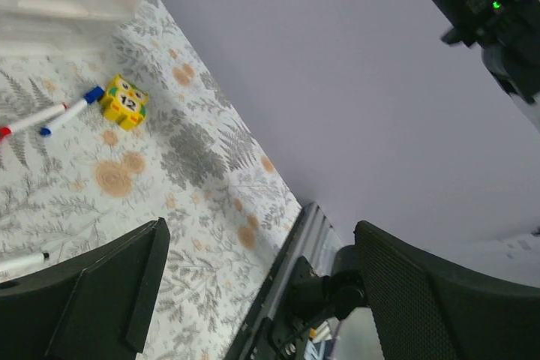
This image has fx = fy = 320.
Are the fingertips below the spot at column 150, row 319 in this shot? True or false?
false

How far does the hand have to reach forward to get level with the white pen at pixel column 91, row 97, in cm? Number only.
23.6

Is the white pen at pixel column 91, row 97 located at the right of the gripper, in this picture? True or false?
false

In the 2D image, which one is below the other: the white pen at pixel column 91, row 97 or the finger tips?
the finger tips

